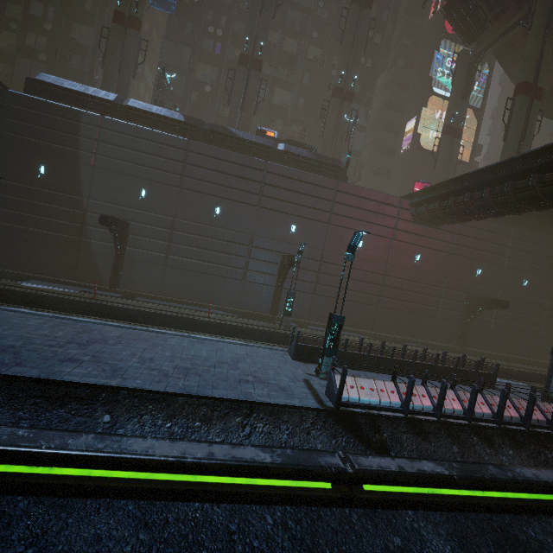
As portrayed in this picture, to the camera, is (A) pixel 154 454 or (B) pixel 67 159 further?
(B) pixel 67 159

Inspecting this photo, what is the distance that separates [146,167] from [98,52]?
67.0ft

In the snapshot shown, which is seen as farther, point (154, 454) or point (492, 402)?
point (492, 402)

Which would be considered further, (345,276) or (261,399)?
(345,276)

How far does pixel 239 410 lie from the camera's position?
757 cm

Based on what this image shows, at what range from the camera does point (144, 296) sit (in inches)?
762

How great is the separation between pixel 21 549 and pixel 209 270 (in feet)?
59.1

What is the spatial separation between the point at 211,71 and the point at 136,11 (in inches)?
361

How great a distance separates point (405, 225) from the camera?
24.2 m

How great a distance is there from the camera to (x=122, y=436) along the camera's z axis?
582 cm

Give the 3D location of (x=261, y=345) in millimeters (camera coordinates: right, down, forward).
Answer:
(-729, 3311, 13328)

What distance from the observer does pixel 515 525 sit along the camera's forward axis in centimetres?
655

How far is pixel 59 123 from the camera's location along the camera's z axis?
62.5 feet

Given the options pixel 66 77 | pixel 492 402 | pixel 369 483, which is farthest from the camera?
pixel 66 77

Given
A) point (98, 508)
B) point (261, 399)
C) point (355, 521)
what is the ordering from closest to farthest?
point (98, 508) < point (355, 521) < point (261, 399)

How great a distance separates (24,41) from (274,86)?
81.1 feet

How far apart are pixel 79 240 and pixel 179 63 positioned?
22318 mm

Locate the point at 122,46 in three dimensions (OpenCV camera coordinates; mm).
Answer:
(-13292, -19844, 23828)

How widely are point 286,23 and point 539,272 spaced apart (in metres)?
38.5

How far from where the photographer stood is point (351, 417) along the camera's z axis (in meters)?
8.25

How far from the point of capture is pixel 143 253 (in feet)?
67.5

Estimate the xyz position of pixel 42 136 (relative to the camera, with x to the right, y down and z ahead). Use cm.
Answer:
(-1601, -962, 1894)

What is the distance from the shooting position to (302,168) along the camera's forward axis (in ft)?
74.9
